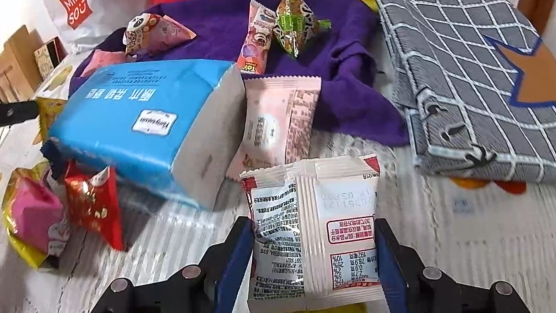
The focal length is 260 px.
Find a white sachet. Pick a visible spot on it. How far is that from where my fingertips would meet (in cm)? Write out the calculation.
Where the fingertips would meet: pixel (314, 228), depth ≈ 12.9 cm
White sachet: pixel (313, 237), depth ≈ 10.4 cm
Forward = object depth − fingertip depth = 10.4 − 12.9 = -2.5 cm
Right of the fingertips ≈ -0.1 cm
Down from the fingertips ≈ -0.3 cm
Straight-line distance = √(forward² + right² + down²) = √((-2.5)² + (-0.1)² + (-0.3)²) = 2.5 cm
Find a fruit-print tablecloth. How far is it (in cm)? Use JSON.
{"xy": [494, 249], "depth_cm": 12.9}
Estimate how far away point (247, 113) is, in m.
0.17
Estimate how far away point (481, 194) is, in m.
0.15
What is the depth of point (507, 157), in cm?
13.8
